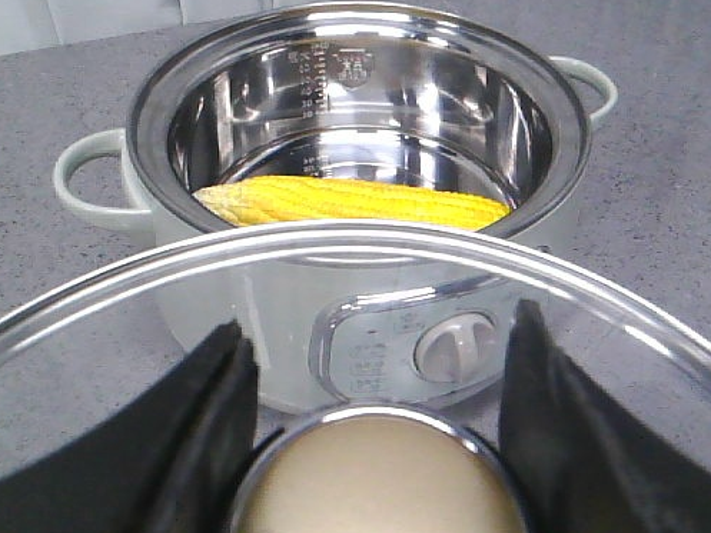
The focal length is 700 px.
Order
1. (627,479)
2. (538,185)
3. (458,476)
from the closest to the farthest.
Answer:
(627,479) → (458,476) → (538,185)

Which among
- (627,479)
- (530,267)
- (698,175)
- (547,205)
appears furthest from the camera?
(698,175)

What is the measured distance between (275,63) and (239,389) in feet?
1.164

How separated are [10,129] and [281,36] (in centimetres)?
27.4

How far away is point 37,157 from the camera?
1.804 ft

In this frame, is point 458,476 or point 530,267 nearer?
point 458,476

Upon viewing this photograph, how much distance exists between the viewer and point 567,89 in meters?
0.370

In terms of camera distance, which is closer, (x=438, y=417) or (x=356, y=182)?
(x=438, y=417)

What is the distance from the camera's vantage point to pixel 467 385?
340 mm

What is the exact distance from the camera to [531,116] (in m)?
0.377

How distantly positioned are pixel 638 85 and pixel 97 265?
19.19 inches

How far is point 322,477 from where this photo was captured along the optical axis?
0.100m

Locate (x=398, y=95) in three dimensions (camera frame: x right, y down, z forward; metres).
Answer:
(0.028, -0.114, 0.458)

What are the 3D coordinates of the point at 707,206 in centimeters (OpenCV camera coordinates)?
(26.1, -4.4, 50.8)

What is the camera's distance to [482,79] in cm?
41.7

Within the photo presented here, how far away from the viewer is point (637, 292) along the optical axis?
450 millimetres

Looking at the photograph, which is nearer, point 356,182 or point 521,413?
point 521,413

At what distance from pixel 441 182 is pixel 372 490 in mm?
366

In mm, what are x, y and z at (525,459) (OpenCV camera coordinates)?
(27, 30, 112)

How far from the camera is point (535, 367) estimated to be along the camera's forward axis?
11.3cm

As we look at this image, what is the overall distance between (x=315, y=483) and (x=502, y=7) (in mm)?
734

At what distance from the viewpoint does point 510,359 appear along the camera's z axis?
126 millimetres
